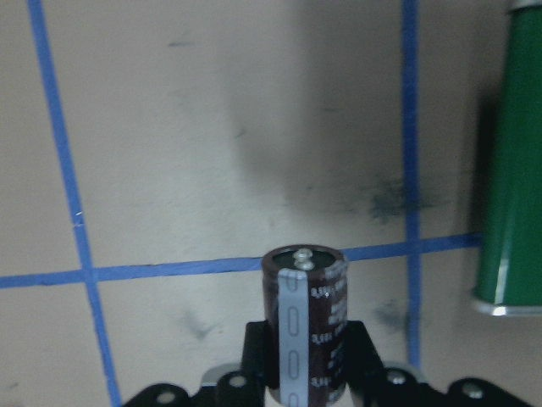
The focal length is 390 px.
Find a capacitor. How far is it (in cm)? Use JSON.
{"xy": [303, 275], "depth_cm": 13.8}
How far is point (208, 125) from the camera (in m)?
0.27
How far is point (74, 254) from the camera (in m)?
0.29
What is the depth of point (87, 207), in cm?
28.6
